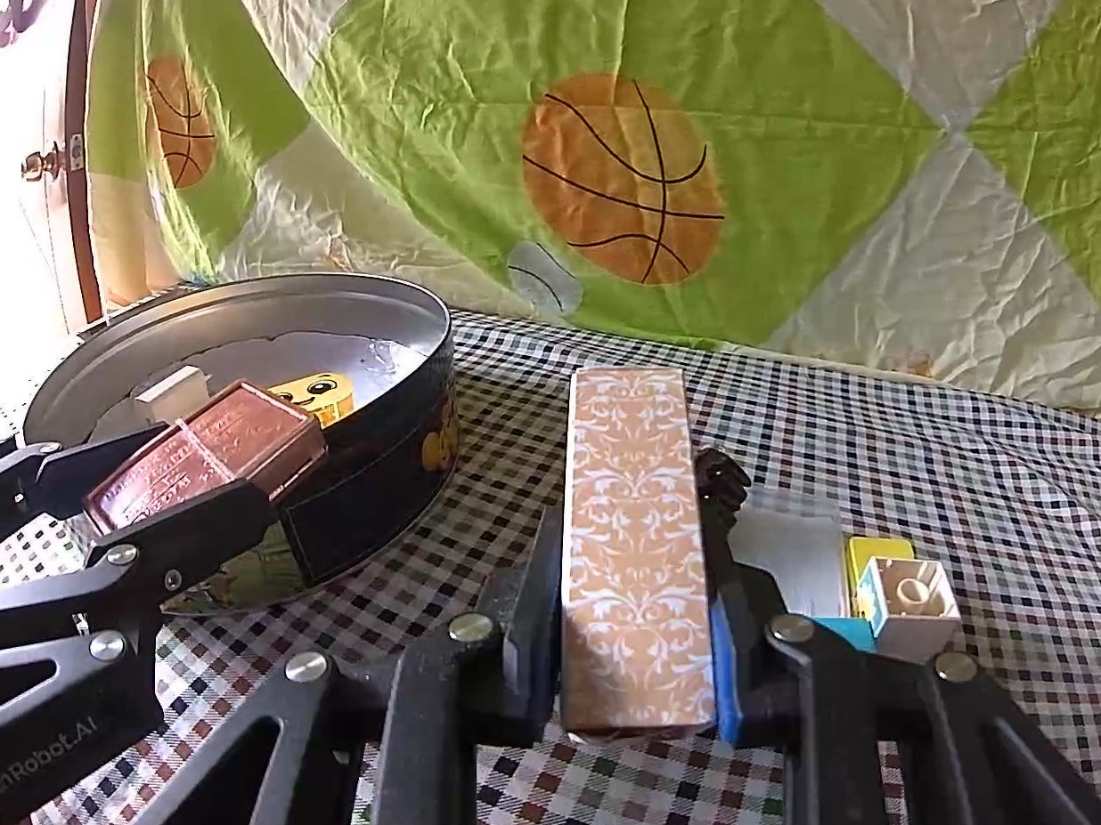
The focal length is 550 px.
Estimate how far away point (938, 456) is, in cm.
32.3
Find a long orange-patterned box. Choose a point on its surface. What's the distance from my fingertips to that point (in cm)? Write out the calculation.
Where the fingertips would meet: at (629, 532), depth ≈ 12.9 cm
Long orange-patterned box: at (636, 663), depth ≈ 7.9 cm
Forward = object depth − fingertip depth = 7.9 − 12.9 = -5.0 cm
Right of the fingertips ≈ 0.1 cm
Down from the fingertips ≈ 0.8 cm
Distance = √(forward² + right² + down²) = √((-5.0)² + 0.1² + 0.8²) = 5.1 cm
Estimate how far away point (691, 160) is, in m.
0.37
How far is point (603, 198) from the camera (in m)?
0.39
